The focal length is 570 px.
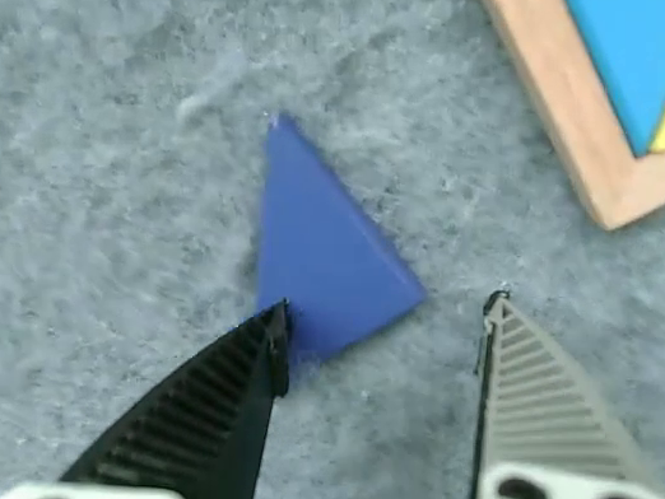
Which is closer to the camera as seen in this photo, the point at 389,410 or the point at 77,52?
the point at 77,52

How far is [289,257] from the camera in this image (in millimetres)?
119

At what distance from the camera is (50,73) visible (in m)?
0.107

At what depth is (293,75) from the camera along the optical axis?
4.17 inches

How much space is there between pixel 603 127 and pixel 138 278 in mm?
96

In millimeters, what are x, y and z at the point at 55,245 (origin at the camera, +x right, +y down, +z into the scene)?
(-59, -1, 122)

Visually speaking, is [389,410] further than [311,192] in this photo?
Yes

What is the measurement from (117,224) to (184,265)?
1.6cm

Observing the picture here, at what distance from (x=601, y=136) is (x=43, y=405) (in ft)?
0.446

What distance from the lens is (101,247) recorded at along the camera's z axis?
0.399 ft

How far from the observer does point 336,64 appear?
105 millimetres

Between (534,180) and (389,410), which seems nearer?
(534,180)

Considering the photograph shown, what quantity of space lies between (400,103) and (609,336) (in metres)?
0.070

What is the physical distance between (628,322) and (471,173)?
0.162 ft

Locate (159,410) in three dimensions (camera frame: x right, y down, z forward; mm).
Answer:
(-28, 26, 93)

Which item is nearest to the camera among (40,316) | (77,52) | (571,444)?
(571,444)

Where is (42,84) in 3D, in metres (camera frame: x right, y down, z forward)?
(-0.055, -0.031, 0.108)

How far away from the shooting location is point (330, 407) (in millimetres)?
139

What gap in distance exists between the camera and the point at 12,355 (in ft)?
0.439

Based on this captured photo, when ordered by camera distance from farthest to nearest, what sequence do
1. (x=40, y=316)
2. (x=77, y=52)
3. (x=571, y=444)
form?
(x=40, y=316) > (x=77, y=52) > (x=571, y=444)

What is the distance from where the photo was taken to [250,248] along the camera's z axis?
12.1 cm

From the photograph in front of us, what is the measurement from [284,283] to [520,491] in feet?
0.203

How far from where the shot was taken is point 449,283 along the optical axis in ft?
0.406
